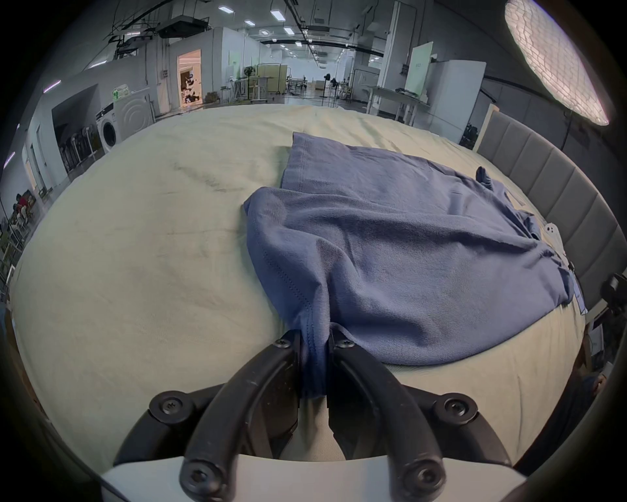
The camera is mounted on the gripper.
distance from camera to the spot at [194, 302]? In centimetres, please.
Approximately 9.7 centimetres
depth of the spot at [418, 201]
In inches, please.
Approximately 7.5 inches
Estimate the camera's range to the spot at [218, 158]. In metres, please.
Approximately 0.221 metres
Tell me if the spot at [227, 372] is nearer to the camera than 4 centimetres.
No
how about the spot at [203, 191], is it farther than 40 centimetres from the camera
No
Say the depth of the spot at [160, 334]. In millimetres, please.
Approximately 79 millimetres
